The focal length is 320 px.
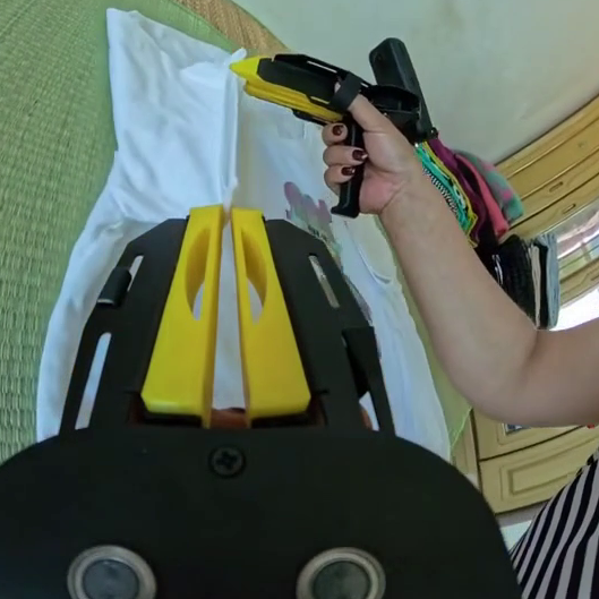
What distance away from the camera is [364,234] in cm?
68.9

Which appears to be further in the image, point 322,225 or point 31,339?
point 322,225

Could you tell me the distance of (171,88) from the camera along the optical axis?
0.316 m

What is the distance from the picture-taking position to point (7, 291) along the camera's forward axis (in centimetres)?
15.0

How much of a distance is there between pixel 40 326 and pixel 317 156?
60.1cm

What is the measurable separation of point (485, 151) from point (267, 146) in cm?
199.7

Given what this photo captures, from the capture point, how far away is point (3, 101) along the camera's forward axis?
6.01 inches

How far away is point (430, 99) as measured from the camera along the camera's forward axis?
129.1cm

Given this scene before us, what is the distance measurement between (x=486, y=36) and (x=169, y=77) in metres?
1.459

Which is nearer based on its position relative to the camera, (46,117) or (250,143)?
(46,117)

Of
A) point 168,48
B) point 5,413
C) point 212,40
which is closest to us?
point 5,413

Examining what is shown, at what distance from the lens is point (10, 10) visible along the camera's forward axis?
14.6 cm

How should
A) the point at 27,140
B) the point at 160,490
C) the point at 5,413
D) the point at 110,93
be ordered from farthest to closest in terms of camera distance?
the point at 110,93 → the point at 27,140 → the point at 5,413 → the point at 160,490

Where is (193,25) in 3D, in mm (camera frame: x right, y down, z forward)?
(-188, -535, 444)

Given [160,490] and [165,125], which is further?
[165,125]

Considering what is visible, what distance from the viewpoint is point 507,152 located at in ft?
6.153

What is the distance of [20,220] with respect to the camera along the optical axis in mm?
164

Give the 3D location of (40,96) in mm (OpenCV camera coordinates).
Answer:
(-235, -178, 183)

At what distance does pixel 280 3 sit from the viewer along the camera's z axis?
2.443 feet

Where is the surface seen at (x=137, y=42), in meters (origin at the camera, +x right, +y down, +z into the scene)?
(-0.203, -0.335, 0.287)

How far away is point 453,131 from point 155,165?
184.4 cm

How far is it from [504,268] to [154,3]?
194.8cm

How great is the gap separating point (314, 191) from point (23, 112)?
1.541ft
